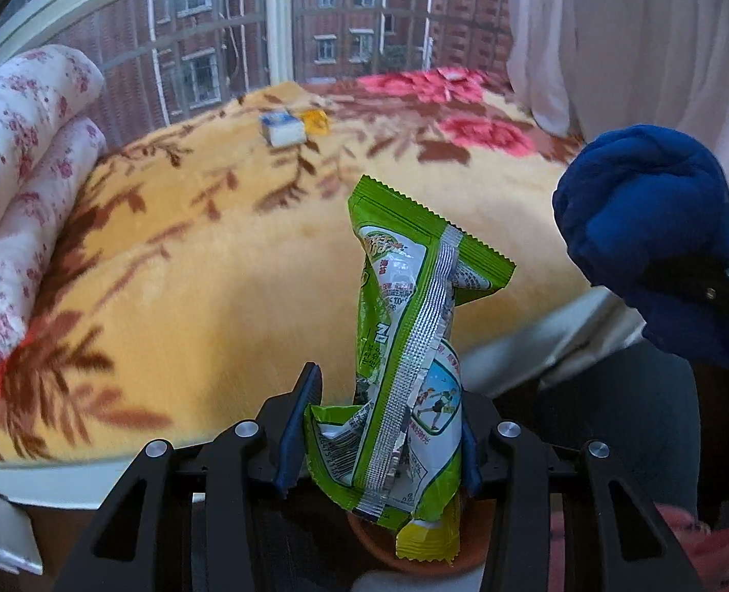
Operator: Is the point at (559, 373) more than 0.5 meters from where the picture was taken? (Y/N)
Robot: Y
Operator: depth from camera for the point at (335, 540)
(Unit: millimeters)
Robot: 283 millimeters or so.
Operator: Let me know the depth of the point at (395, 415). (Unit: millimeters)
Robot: The point at (395, 415) sits about 81 millimeters away.
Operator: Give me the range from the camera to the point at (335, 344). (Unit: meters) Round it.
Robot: Close to 0.20 meters.
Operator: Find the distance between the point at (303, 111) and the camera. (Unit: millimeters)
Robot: It's 526 millimeters away.
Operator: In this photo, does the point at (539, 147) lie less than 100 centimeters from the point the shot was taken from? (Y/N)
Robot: Y
